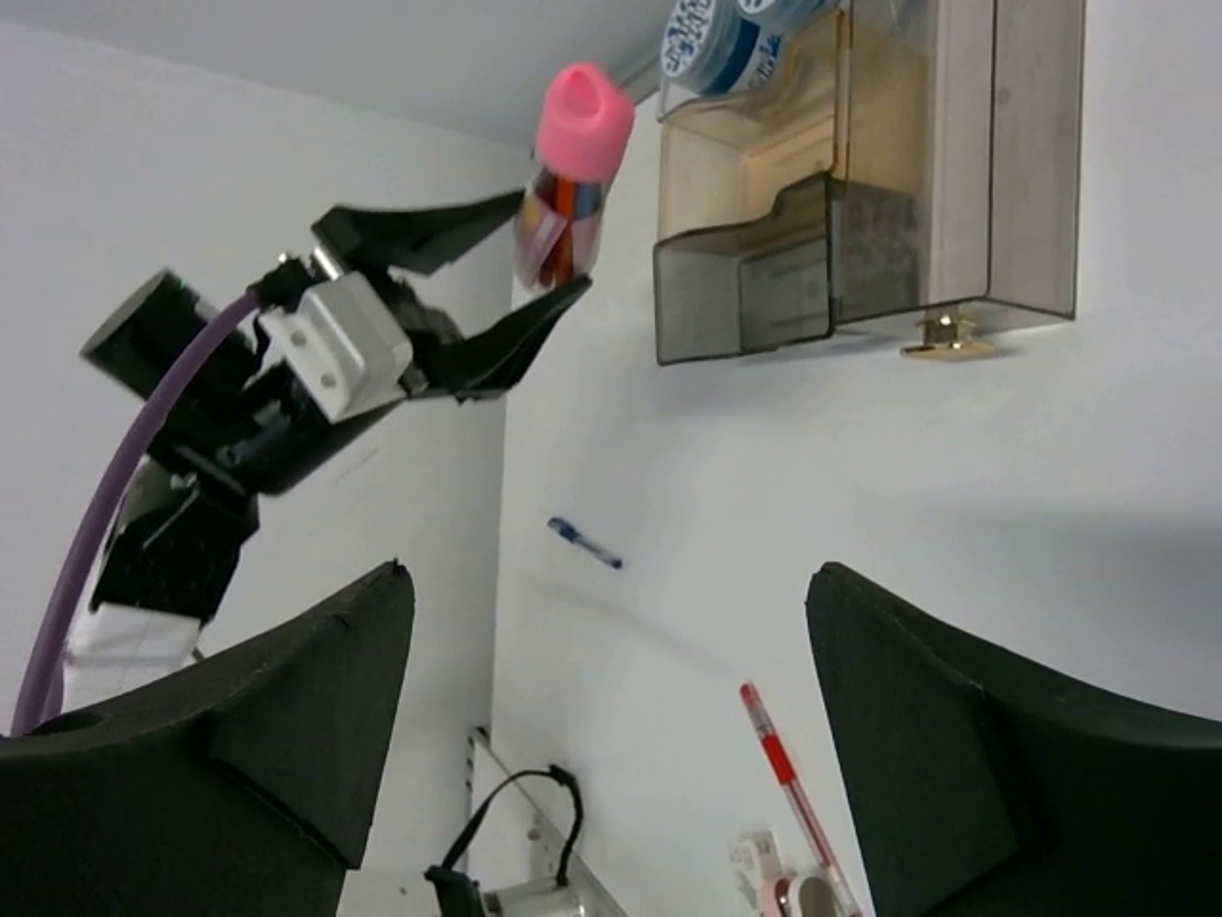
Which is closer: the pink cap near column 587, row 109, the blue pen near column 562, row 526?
the pink cap
